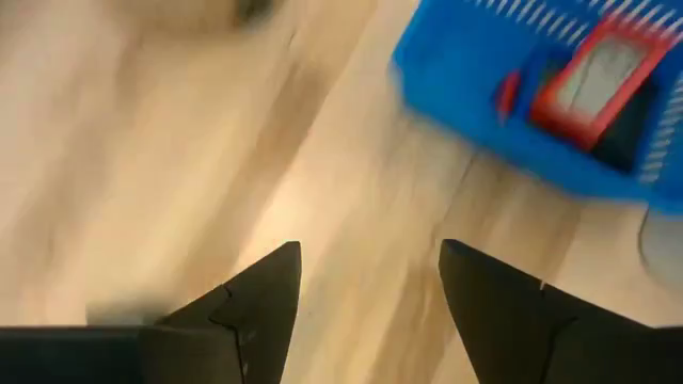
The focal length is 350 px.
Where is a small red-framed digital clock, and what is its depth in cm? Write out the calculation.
Pixel: (582, 99)
Endpoints: (555, 133), (640, 24)
Apparent span = sqrt((640 - 555)^2 + (133 - 24)^2) = 138 px
True span ≈ 7.4 cm
Distance = focal length * true span / apparent span = 350 * 7.4 / 138 = 18.8 cm
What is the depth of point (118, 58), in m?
0.23
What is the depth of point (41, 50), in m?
0.23
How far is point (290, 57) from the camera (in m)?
0.23
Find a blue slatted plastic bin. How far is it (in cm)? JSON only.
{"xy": [471, 41], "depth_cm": 23.1}
